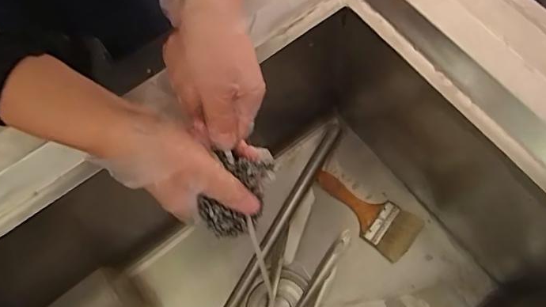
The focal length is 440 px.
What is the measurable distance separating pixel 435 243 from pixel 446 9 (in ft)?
1.10

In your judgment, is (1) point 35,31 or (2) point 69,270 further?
(2) point 69,270

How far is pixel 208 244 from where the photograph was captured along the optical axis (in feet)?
3.83

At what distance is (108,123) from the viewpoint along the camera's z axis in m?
0.29

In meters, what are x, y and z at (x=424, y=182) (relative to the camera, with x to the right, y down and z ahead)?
(0.222, 0.042, 0.630)

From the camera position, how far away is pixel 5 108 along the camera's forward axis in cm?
28.4

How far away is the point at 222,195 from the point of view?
30.4 cm

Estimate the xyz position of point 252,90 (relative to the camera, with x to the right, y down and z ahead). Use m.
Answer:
(-0.014, -0.043, 0.300)

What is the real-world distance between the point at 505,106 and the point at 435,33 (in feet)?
0.34

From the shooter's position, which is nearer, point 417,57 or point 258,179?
point 258,179

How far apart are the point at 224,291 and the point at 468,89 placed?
0.85 m

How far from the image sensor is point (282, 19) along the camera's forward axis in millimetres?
476

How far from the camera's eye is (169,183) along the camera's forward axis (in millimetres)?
292

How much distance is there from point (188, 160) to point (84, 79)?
0.09m

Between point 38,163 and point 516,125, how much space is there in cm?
46.1

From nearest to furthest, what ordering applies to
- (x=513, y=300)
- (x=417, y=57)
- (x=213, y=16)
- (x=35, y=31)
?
(x=213, y=16), (x=35, y=31), (x=417, y=57), (x=513, y=300)

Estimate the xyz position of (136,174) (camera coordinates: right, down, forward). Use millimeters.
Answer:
(-87, 13, 293)

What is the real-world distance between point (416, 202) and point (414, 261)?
0.281 ft

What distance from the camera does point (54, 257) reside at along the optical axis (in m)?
0.60

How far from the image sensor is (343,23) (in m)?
0.51

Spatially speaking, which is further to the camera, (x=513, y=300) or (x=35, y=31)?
(x=513, y=300)

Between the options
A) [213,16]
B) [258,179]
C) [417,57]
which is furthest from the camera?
[417,57]

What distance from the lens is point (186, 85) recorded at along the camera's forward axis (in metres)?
0.31
